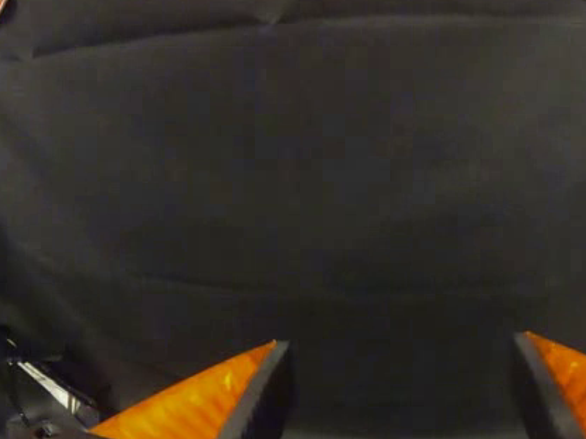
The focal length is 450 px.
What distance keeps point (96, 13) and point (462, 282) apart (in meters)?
0.57

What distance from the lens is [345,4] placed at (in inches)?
14.58

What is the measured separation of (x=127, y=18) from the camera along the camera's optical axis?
42.4 cm

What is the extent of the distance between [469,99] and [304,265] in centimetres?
30.5

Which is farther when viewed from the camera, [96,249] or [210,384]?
[96,249]

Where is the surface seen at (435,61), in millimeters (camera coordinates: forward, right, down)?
(384, 130, -169)

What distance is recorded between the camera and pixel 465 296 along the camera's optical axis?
21.84 inches

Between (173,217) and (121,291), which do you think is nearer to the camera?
(173,217)

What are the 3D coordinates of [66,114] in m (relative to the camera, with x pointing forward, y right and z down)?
(0.519, -0.301, -0.137)

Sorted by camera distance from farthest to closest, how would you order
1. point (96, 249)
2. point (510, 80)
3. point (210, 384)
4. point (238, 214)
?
point (96, 249), point (238, 214), point (510, 80), point (210, 384)

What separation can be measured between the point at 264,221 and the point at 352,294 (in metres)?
0.16

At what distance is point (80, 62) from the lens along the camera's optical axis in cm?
46.9

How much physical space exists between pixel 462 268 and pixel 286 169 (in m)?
0.25

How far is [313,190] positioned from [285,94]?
0.413 feet

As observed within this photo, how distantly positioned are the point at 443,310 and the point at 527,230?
17.6cm

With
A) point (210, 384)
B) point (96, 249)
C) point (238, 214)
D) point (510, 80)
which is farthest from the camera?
point (96, 249)

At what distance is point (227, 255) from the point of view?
59.1 cm

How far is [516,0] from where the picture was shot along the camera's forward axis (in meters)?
0.33

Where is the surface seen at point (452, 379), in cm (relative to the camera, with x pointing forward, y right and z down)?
(67.6, 24.3, 31.3)

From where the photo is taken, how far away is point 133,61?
45.3 cm

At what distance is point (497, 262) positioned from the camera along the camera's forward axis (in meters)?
0.51

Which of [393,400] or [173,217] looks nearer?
[173,217]

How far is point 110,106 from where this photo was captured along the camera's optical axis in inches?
19.49
